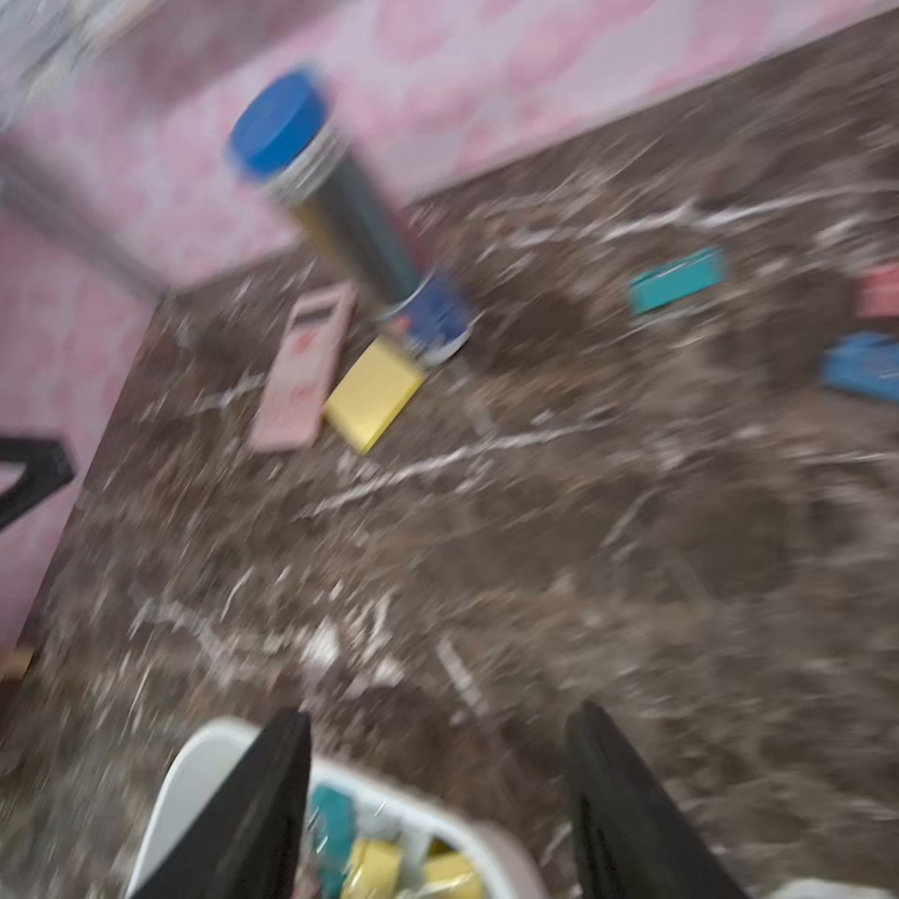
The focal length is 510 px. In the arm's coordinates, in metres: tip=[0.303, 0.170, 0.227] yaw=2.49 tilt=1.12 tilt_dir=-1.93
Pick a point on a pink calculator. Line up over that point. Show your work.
Pink calculator: pixel (301, 375)
Going straight down, the gripper lands at: (656, 776)
Offset right in the image ≈ -0.253 m
Offset up in the image ≈ 0.313 m
Image right, in the arm's axes = (cos(yaw), sin(yaw)) = (cos(2.49), sin(2.49)) = (-0.795, 0.606)
Image up, in the arm's axes = (-sin(yaw), cos(yaw)) = (-0.606, -0.795)
Move = offset right * image right + offset up * image up = -0.253 * (-0.795, 0.606) + 0.313 * (-0.606, -0.795) = (0.011, -0.402) m
New position = tip + move = (0.303, 0.170) + (0.011, -0.402) = (0.314, -0.232) m
Distance to move = sqrt(0.011^2 + (-0.402)^2) = 0.402 m
Lined up before moving (within 0.02 m)? 0.402 >= 0.02, so no
